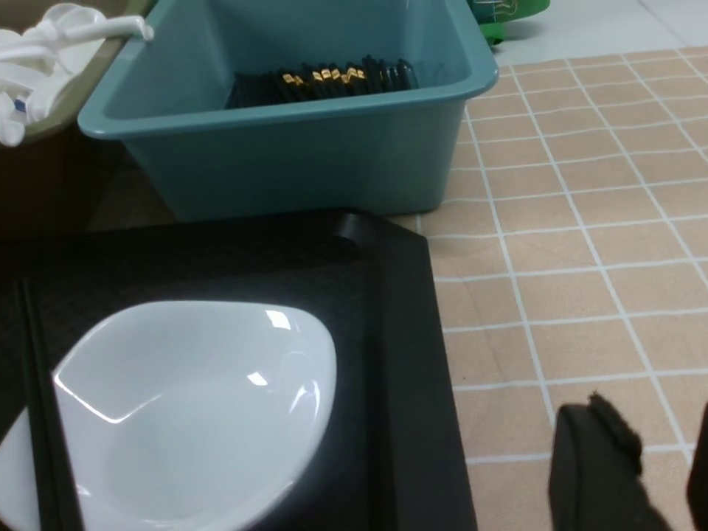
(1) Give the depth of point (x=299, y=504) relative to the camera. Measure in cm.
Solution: 8.7 centimetres
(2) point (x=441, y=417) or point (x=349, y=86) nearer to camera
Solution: point (x=441, y=417)
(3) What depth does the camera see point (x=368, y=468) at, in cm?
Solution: 10.2 centimetres
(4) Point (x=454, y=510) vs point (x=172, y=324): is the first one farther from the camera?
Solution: no
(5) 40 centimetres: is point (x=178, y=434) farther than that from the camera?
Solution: no
